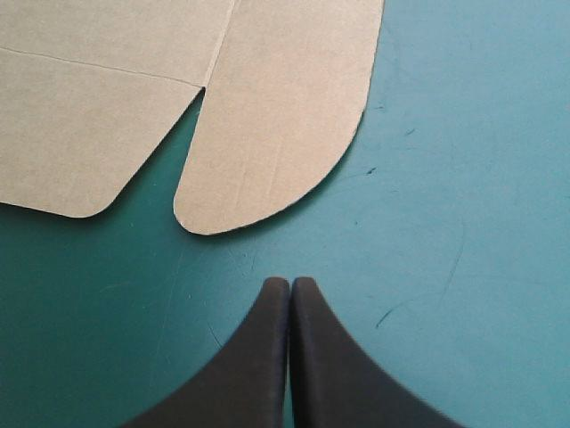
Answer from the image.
Prompt: What distance separates point [357, 383] from the camera?
a) 0.071 meters
b) 0.043 meters
Response: a

Prompt: For this image, is point [310, 316] less than 0.061 meters away from the camera?
a) Yes
b) No
Response: b

Prompt: Where along the depth axis is point [479, 163], counting from the camera?
a) 0.064 meters
b) 0.226 meters
c) 0.121 meters
d) 0.424 meters
Response: b

Prompt: Tell me how far into the scene point [315, 65] sits, measured from the camera.
a) 0.258 meters
b) 0.157 meters
Response: a

Prompt: From the camera's viewpoint, is point [374, 278] closer in than point [541, 69]?
a) Yes
b) No
Response: a

Prompt: Give the depth of point [179, 18] relative to the camera.
a) 0.272 meters
b) 0.517 meters
Response: a

Prompt: What's the distance between point [374, 278] and point [479, 163]?
a) 0.163 meters
b) 0.082 meters
c) 0.116 meters
Response: b

Prompt: Tell me the distance between point [541, 69] and point [179, 18].
a) 0.211 meters
b) 0.083 meters
c) 0.336 meters
d) 0.133 meters
Response: a

